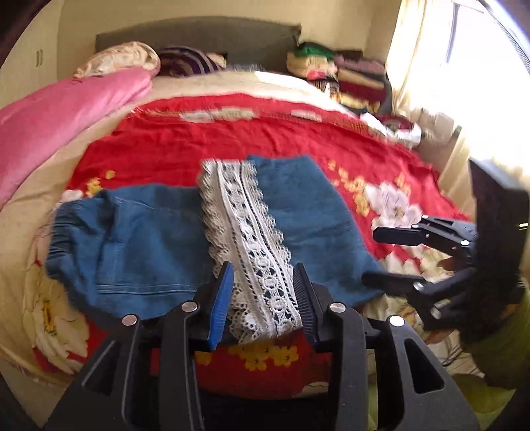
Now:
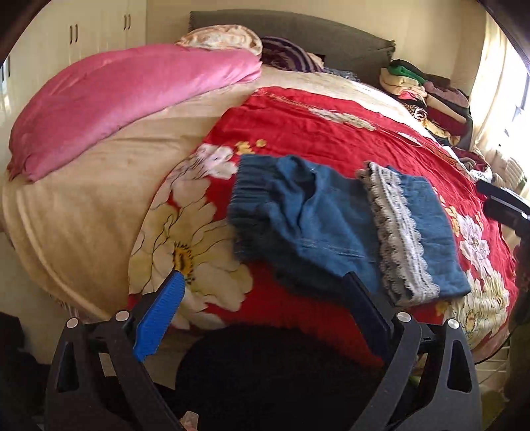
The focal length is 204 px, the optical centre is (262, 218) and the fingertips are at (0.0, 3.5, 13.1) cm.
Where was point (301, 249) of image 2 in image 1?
[93, 298]
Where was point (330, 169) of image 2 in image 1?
[157, 187]
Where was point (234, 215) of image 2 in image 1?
[48, 272]
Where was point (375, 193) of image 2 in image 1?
[207, 199]
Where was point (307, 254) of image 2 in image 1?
[98, 303]
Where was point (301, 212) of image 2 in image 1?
[102, 253]
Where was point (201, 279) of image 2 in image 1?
[58, 330]
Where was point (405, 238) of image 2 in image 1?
[247, 249]
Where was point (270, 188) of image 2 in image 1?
[68, 238]
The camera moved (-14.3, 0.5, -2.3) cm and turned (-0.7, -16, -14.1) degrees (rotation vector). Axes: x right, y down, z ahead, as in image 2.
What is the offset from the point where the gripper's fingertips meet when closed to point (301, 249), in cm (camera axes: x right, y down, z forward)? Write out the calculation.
Same point in image 1: (93, 298)
Lens distortion: too large to triangulate
Estimated depth ≈ 17.1 cm
Right of the camera = (x − centre x) × depth / focal length = (301 − 262) × 17.1 / 204 = 3.3 cm
Down from the camera = (y − centre y) × depth / focal length = (249 − 218) × 17.1 / 204 = 2.6 cm
From the fingertips = (right, down, depth) − fingertips = (3.3, 2.6, 17.1) − (0.0, 3.5, 13.1) = (3.3, -0.9, 4.0) cm
Would closing now pinch that exact spot? no
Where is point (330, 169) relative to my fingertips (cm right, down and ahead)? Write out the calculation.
Same point in image 1: (157, 187)
Lens distortion: too large to triangulate
Estimated depth ≈ 26.5 cm
Right of the camera ≈ 9.3 cm
Down from the camera ≈ -6.7 cm
From the fingertips = (right, down, depth) − fingertips = (9.3, -6.7, 26.5) − (0.0, 3.5, 13.1) = (9.3, -10.2, 13.4) cm
Would closing now pinch that exact spot? no
